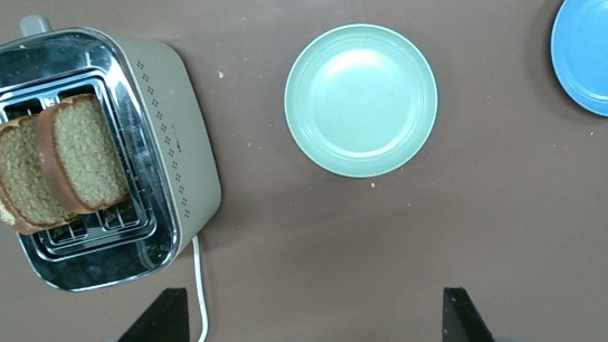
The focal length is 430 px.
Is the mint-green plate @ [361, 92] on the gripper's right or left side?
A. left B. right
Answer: B
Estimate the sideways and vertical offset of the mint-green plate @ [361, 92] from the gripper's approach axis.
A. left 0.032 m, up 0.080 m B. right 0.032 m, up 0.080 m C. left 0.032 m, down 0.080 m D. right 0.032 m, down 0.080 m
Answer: B
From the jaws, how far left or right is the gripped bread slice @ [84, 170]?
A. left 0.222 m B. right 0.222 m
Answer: A
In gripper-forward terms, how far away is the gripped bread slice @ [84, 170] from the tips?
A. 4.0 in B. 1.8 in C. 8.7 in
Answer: C
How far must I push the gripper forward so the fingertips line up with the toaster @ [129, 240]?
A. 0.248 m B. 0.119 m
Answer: A
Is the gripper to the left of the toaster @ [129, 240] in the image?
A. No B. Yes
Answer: A
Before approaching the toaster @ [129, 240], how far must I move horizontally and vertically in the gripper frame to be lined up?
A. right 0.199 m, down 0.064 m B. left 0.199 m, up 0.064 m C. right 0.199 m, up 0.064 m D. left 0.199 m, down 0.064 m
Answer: D
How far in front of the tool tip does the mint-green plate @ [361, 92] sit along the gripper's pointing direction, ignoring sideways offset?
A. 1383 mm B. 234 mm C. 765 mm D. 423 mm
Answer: D
